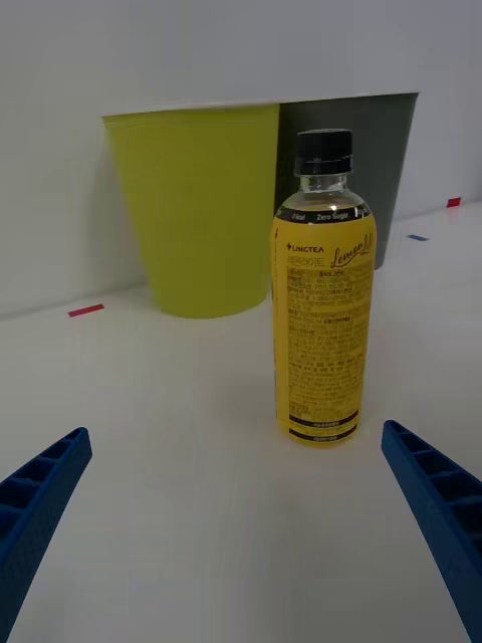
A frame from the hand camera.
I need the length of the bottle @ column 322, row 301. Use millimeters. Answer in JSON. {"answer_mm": 202}
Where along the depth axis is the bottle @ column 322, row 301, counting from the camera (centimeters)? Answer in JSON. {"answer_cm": 22.9}
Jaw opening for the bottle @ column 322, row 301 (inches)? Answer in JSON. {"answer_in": 2.4}
